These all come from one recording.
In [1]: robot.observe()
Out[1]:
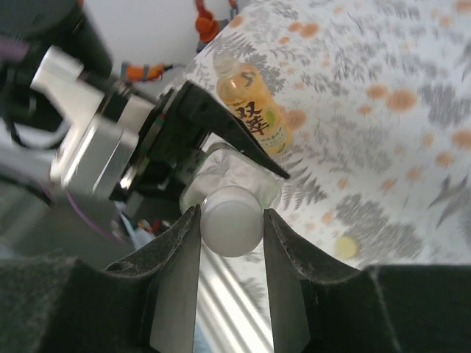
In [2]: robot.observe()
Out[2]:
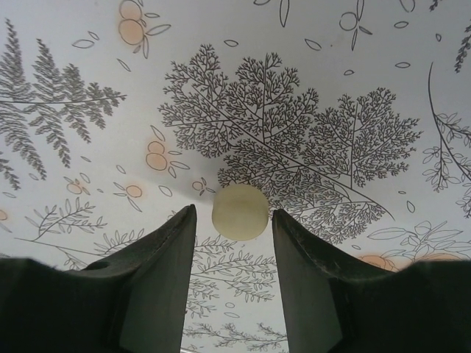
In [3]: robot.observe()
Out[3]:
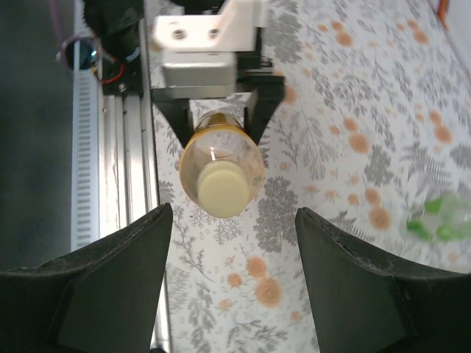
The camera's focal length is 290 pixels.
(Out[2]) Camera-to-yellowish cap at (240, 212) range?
Close to 142 millimeters.
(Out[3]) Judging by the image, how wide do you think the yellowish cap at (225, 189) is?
roughly 29 millimeters
